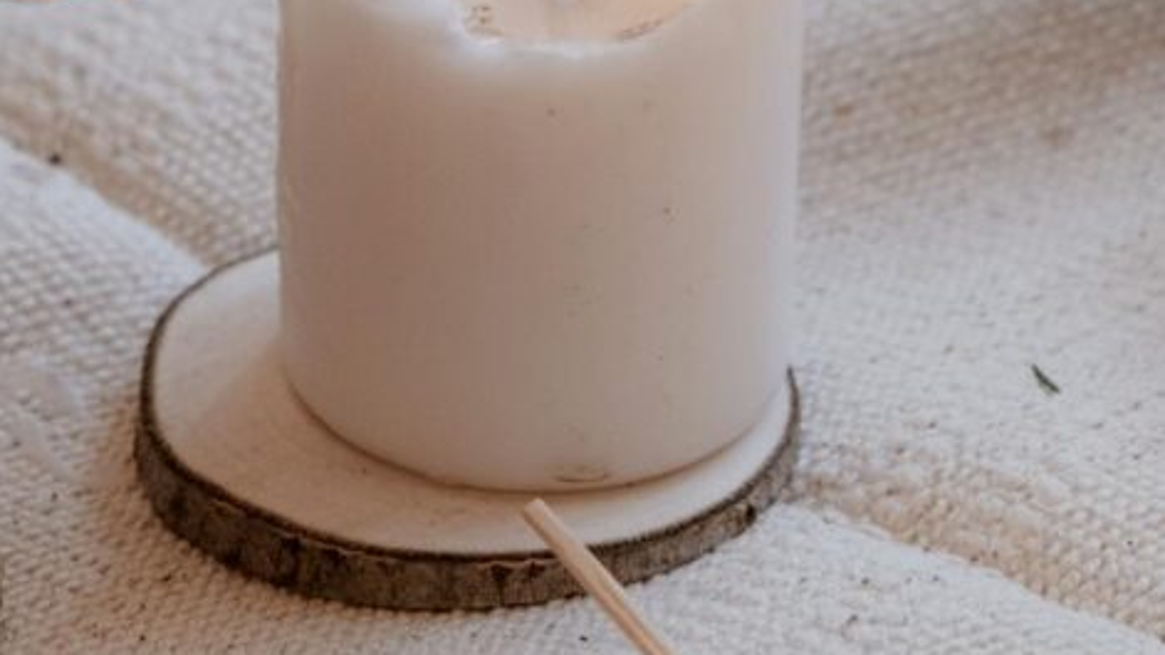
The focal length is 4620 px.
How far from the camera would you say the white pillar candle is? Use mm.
Around 592 mm.

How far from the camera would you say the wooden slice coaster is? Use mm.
Around 615 mm.

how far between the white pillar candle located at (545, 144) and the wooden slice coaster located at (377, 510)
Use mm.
Around 58 mm.

